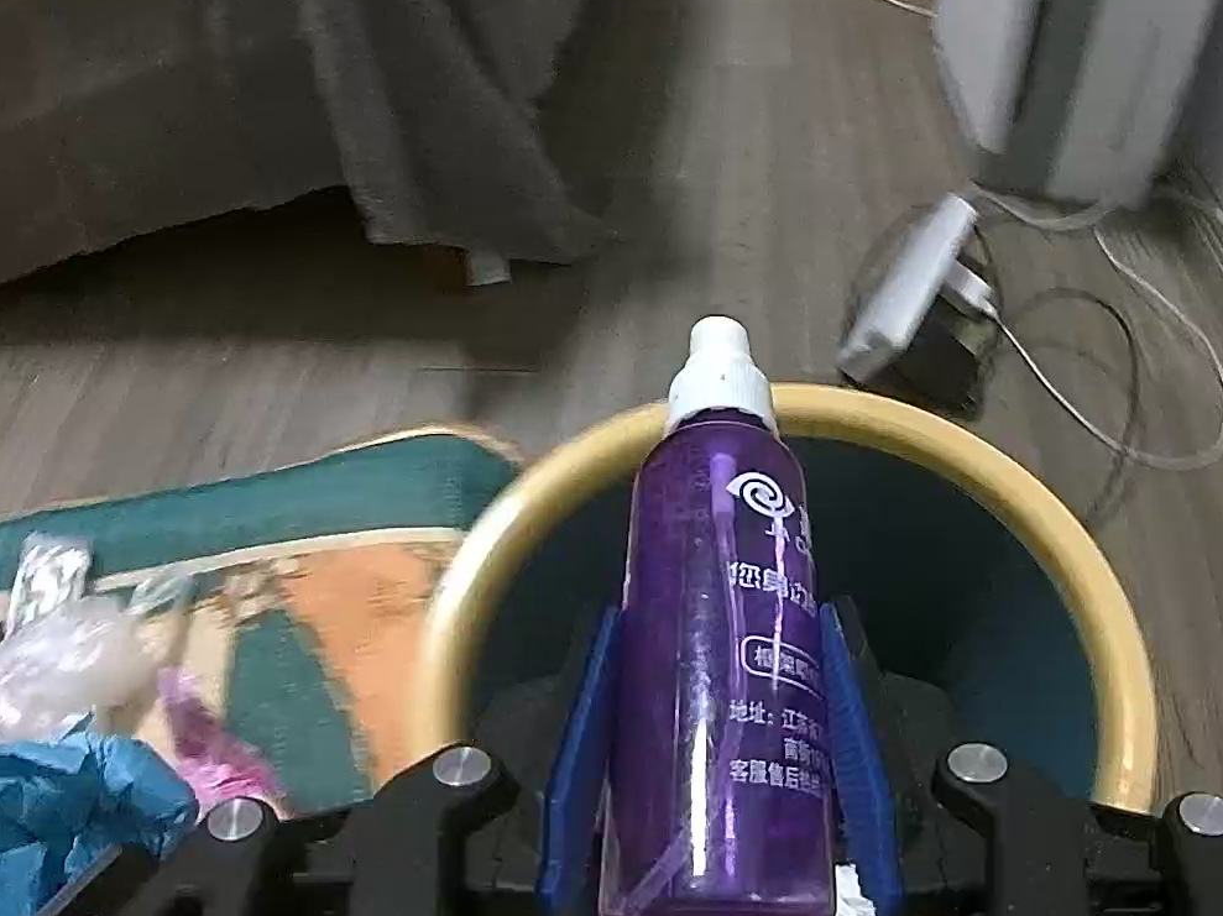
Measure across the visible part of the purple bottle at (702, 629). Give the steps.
True size ≈ 3.0 cm
Edges: (621, 629), (818, 629)
Size in the image = 818 - 621 = 197 px
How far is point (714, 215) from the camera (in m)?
0.80
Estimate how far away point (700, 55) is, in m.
1.04
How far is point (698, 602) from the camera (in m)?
0.11
